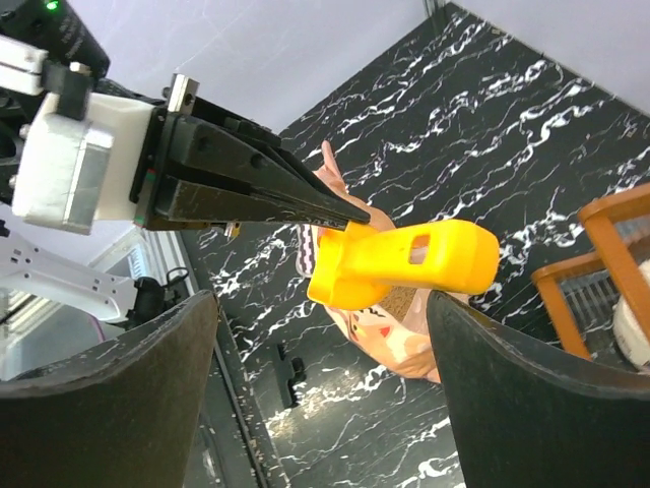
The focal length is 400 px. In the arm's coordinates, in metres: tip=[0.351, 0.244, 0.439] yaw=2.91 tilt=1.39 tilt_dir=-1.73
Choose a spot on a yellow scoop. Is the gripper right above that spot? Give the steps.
Yellow scoop: at (362, 261)
Where the gripper would land: (455, 417)
Offset right in the image ≈ 0.003 m
Offset up in the image ≈ 0.036 m
Image right, in the arm's axes = (cos(yaw), sin(yaw)) = (cos(2.91), sin(2.91)) = (-0.973, 0.230)
Image up, in the arm's axes = (-sin(yaw), cos(yaw)) = (-0.230, -0.973)
Move = offset right × image right + offset up × image up = 0.003 × (-0.973, 0.230) + 0.036 × (-0.230, -0.973) = (-0.011, -0.034) m
New position = tip + move = (0.351, 0.244) + (-0.011, -0.034) = (0.340, 0.210) m
Distance to move = √((-0.011)² + (-0.034)²) = 0.036 m
Lined up (within 0.02 m)? 0.036 ≥ 0.02, so no
